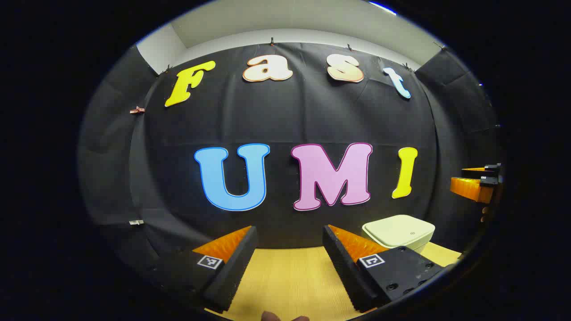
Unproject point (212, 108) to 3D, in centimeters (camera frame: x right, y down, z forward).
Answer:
(-33.7, -28.8, 54.4)

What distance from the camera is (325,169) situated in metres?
0.566

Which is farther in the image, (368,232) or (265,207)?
(265,207)

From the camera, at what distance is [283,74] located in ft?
1.793

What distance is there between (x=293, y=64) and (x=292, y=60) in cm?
3.2

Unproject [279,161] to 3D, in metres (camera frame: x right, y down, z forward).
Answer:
(-0.029, -0.011, 0.564)

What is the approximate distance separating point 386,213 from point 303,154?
0.548 metres

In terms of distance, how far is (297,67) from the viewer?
1.791 feet

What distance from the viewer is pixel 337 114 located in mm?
567

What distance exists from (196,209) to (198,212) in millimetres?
22

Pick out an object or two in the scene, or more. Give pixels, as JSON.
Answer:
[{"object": "bin", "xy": [399, 231]}]

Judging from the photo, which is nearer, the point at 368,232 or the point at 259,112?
the point at 368,232

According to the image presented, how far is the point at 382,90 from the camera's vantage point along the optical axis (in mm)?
533

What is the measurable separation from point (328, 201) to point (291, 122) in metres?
0.406

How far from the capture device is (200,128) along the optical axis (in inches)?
21.35

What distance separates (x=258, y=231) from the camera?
579mm

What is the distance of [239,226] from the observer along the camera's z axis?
0.571m
